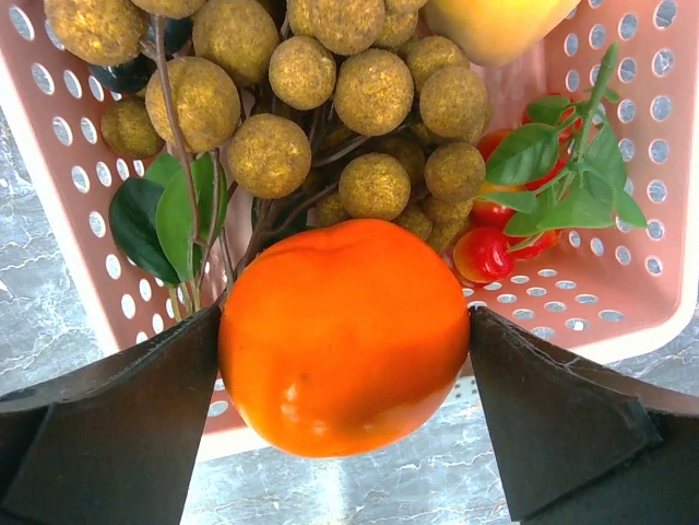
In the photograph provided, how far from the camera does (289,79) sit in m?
0.13

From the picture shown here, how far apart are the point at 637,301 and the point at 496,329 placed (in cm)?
9.1

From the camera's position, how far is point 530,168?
0.16 metres

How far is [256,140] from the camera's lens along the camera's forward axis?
0.436ft

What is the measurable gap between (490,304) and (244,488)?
7.32 inches

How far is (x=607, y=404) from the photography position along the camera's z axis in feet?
0.23

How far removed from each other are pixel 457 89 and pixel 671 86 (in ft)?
0.24

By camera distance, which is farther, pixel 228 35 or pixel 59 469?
pixel 228 35

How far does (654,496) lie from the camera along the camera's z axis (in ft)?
0.20

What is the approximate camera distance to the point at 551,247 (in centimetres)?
22.3

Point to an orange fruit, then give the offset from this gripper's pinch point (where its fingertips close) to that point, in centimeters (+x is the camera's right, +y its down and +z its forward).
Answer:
[338,312], offset (-0.1, -0.4, -3.8)

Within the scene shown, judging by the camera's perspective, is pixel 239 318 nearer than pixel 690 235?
Yes

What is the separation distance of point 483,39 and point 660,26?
0.191ft

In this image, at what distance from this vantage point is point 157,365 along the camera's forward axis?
0.10m

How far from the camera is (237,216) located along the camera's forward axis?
0.20m

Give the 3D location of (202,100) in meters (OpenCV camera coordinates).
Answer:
(-0.043, -0.048, 0.125)

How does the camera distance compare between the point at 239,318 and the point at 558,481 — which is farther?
the point at 239,318

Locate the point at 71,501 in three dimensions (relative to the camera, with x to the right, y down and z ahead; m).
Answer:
(-0.046, 0.039, 0.070)
